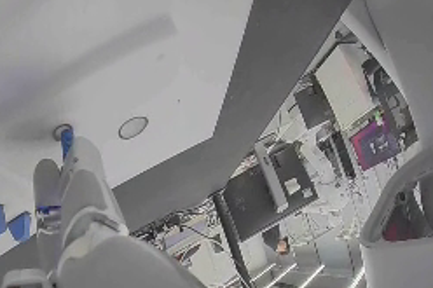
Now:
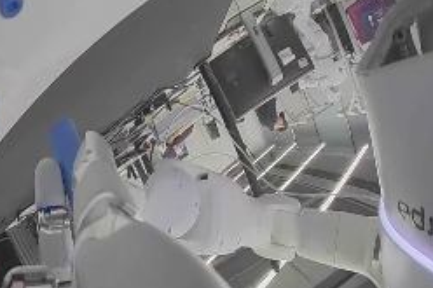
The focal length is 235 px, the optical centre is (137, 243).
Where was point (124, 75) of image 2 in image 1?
[146, 204]
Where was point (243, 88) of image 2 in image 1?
[250, 213]
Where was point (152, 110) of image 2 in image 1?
[164, 229]
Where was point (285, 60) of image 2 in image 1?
[291, 190]
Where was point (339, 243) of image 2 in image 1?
out of view
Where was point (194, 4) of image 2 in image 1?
[219, 152]
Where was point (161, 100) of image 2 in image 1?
[174, 221]
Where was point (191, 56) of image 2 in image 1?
[207, 189]
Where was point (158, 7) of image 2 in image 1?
[187, 156]
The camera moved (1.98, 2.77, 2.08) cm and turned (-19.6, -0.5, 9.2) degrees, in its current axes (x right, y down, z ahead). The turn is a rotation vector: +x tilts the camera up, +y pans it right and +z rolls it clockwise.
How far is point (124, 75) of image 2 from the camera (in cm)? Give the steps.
Same point in image 1: (146, 204)
Lens distortion: too large to triangulate
Estimated depth ≈ 34.4 cm
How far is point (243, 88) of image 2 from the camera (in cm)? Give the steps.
Same point in image 1: (250, 213)
Lens distortion: too large to triangulate
Estimated depth ≈ 110.0 cm
